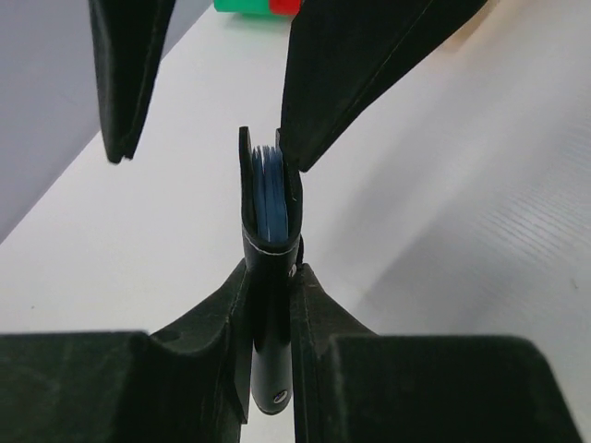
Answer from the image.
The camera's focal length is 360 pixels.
[request] Depth estimate for the surface at (438,167), please. (Unit: cm) Digits only.
[reply] 29.6
[request] how far the surface at (126,108) from the surface at (302,298)
(Unit: cm) Digits only.
[reply] 6.3
[request] Can you measure the surface at (562,306) to the surface at (159,41), in cm? Digits only.
[reply] 25.9
[request] Looking at this photo, is the surface at (562,306) or the surface at (126,108) farther from where the picture was taken?
[reply] surface at (562,306)
[request] Between the surface at (175,59) and the surface at (438,167), how far is it, in cm? Digits only.
[reply] 47.6
